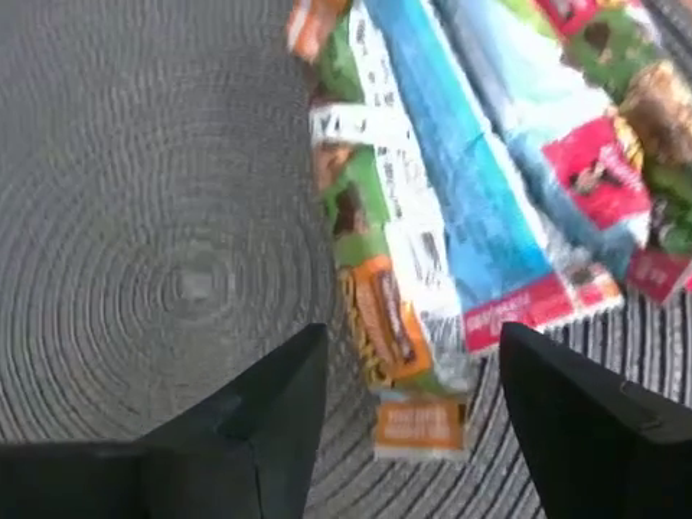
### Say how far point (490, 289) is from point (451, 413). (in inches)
1.3 inches.

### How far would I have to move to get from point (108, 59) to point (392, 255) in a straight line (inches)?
5.6 inches.

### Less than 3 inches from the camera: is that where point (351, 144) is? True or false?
False.

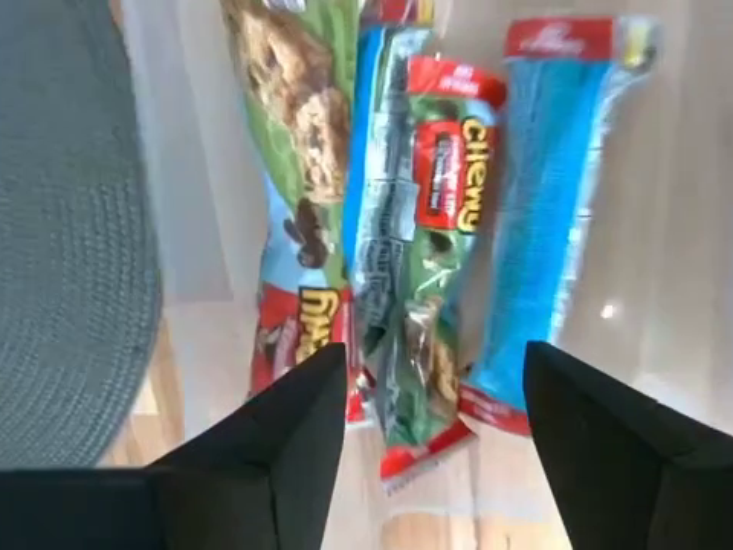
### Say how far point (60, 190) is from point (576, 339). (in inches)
7.8 inches.

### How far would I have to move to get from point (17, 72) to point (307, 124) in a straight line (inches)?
4.9 inches.

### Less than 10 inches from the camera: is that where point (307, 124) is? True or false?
True.

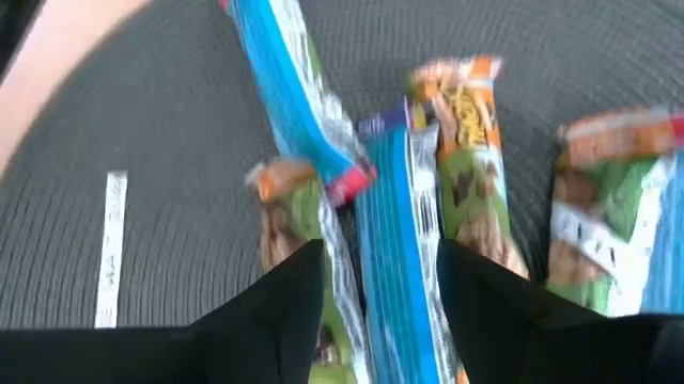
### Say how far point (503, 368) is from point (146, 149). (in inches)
6.4 inches.

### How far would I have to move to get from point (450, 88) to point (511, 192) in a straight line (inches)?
1.9 inches.

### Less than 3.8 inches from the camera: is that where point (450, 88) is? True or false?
False.

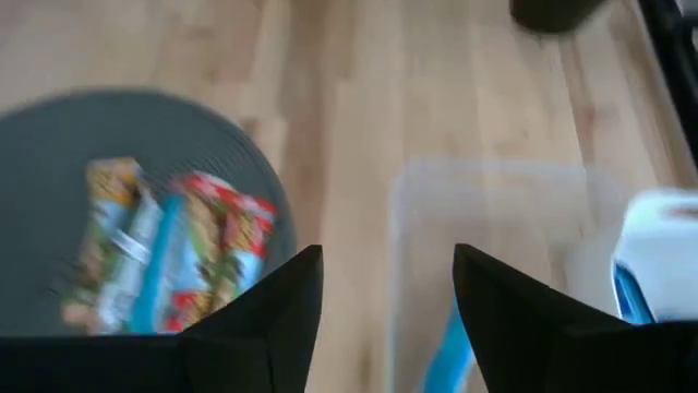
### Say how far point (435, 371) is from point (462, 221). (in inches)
4.5 inches.

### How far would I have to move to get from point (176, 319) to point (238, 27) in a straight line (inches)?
11.5 inches.

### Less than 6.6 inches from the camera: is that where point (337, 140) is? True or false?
False.

